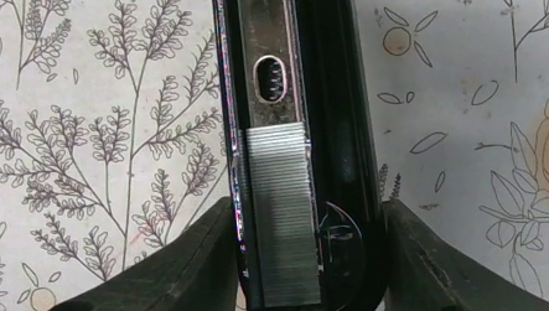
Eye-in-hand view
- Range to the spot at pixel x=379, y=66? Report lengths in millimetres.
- It's about 173 millimetres away.
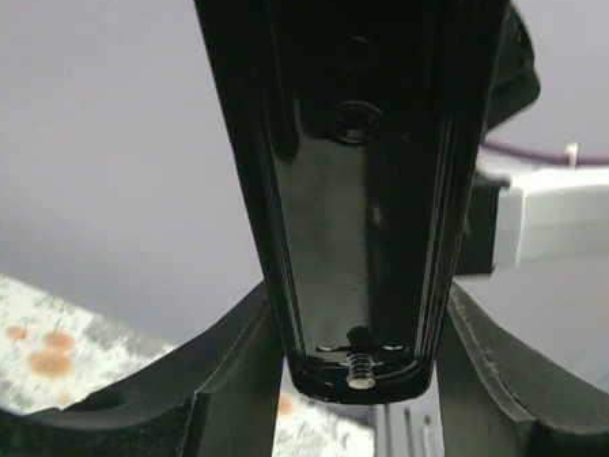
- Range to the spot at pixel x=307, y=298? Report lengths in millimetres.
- It's about 105 millimetres away.
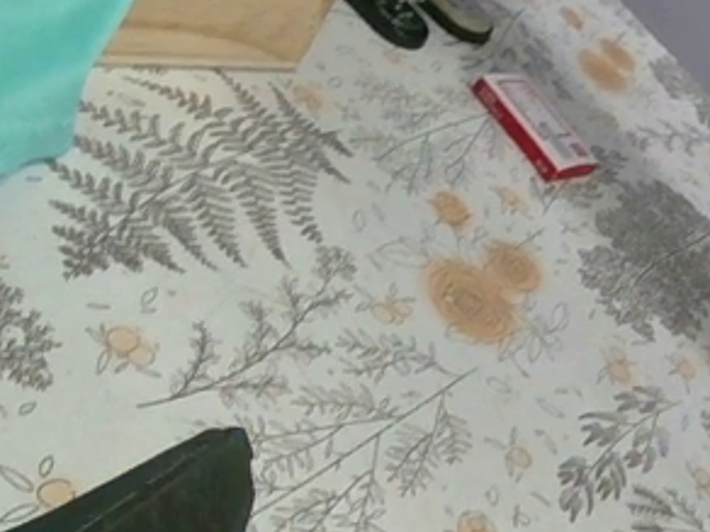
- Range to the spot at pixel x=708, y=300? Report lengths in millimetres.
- It's about 539 millimetres away.
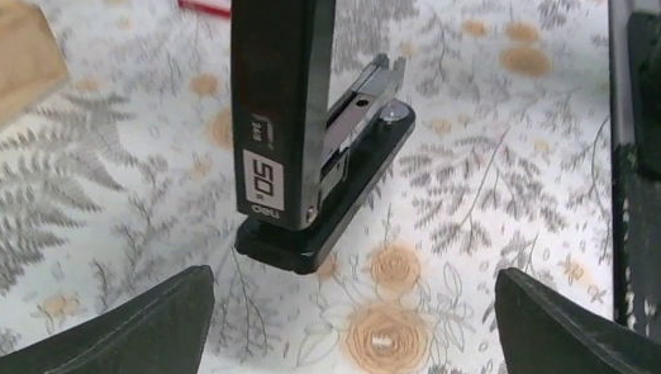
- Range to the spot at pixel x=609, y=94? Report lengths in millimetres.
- It's about 391 millimetres away.
